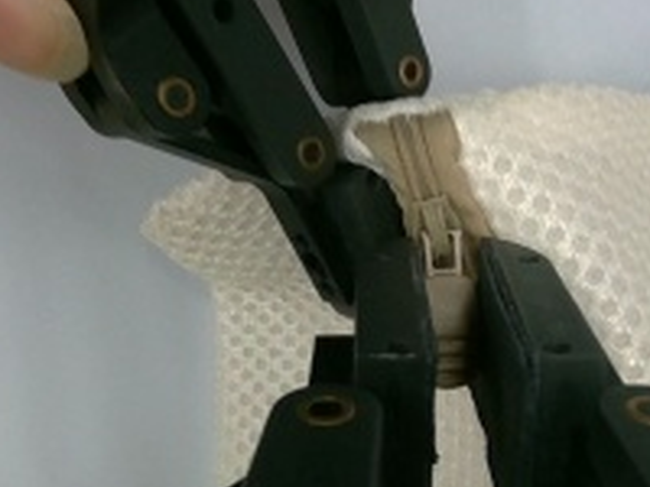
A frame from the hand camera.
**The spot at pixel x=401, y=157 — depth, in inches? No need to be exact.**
4 inches

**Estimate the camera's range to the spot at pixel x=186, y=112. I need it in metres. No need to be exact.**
0.11 metres

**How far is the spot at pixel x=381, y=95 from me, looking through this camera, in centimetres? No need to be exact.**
13 centimetres

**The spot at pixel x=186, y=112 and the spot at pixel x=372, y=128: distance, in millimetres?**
27 millimetres

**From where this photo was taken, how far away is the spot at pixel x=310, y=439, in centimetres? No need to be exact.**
7 centimetres

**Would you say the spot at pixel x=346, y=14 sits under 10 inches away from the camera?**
yes

